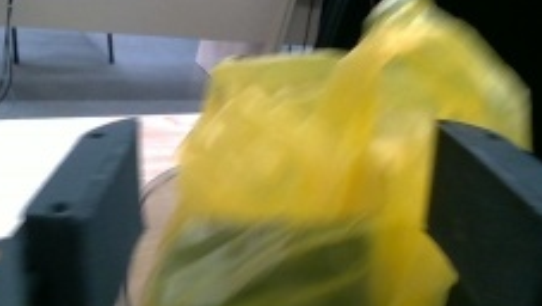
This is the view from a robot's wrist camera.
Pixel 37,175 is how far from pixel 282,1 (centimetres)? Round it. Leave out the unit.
164
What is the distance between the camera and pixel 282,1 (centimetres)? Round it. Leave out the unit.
195
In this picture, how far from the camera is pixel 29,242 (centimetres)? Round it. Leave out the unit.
7
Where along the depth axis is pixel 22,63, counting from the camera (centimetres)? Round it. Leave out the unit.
202
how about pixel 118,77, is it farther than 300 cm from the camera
no
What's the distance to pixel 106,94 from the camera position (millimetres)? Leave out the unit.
1993
